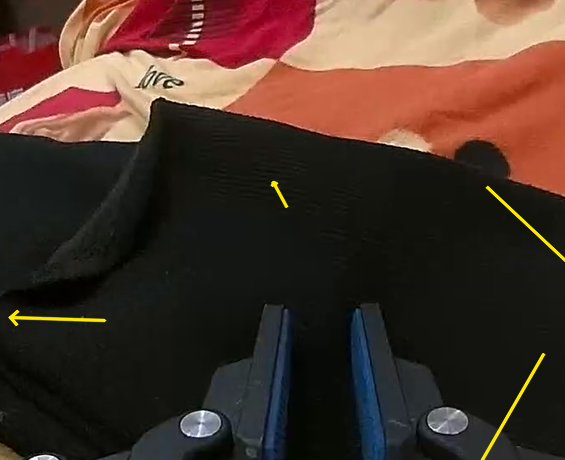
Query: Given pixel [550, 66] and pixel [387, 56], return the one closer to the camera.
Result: Pixel [550, 66]
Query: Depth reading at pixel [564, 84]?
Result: 0.254 meters
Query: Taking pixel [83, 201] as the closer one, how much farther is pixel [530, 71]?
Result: 0.086 meters
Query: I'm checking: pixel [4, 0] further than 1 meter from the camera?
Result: Yes
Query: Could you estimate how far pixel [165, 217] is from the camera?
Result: 0.154 meters
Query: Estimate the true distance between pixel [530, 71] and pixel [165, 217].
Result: 0.226 meters
